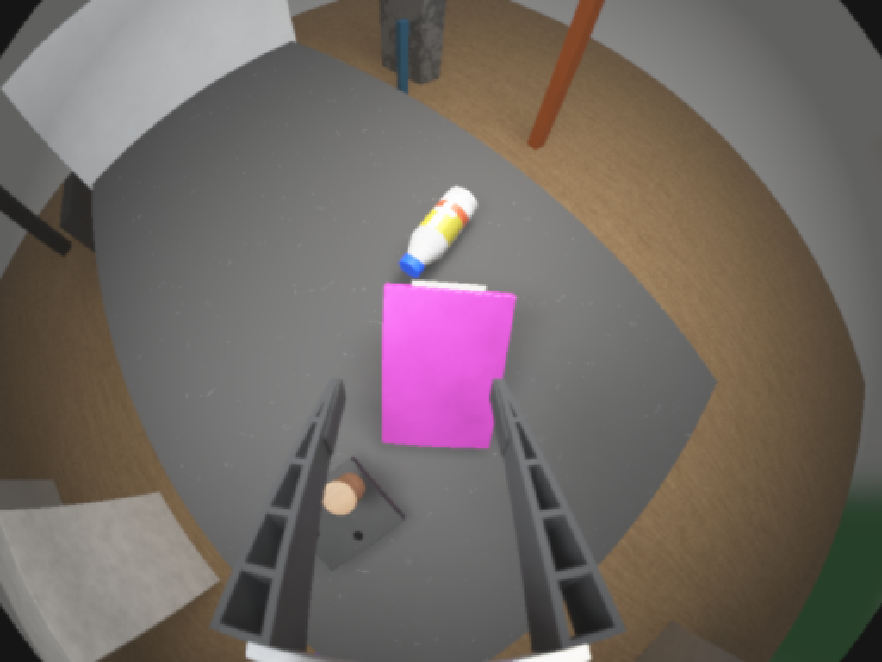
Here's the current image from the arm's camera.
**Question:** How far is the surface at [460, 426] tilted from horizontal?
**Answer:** 35 degrees

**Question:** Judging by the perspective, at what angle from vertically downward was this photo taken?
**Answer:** 17 degrees

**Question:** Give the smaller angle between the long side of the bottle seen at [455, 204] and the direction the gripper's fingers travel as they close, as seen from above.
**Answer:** 57 degrees

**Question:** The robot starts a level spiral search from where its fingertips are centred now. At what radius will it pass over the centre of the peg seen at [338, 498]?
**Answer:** 0.119 meters

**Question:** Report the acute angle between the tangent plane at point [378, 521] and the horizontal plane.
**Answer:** 0 degrees

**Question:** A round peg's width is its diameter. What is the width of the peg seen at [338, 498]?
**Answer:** 0.034 meters

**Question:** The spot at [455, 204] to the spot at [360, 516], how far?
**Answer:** 0.395 meters

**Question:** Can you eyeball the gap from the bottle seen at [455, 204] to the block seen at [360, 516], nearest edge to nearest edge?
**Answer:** 0.229 meters

